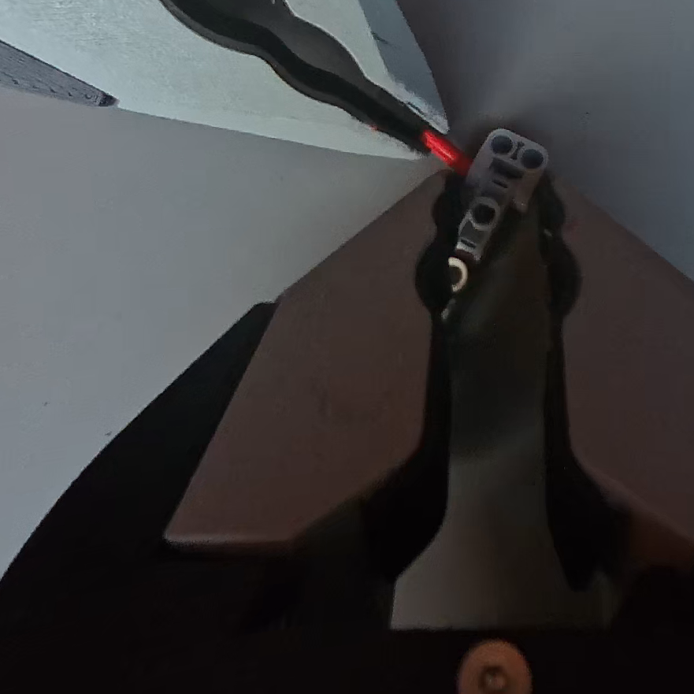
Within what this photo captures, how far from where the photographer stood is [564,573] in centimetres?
13.7

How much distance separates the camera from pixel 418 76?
0.13 metres

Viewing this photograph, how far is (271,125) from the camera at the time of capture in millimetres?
135

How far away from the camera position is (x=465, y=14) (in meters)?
0.15

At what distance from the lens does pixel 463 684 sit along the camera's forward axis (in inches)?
2.15

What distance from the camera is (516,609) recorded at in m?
0.14

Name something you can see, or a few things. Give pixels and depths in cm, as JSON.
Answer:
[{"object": "red axle", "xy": [443, 146], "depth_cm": 14.5}, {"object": "small grey pin-hole connector", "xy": [510, 161], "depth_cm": 13.7}]

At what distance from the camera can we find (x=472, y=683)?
0.06 metres
